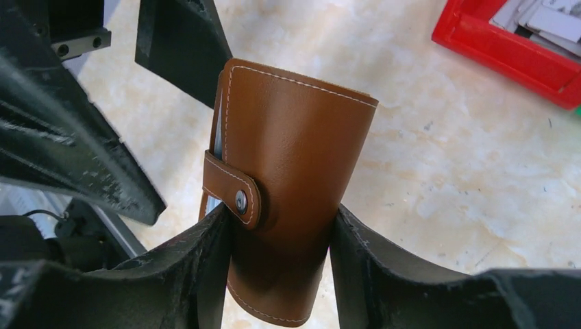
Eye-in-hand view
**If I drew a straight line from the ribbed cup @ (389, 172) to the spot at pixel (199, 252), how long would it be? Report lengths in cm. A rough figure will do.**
ribbed cup not found

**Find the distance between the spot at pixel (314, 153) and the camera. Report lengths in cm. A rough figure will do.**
11 centimeters

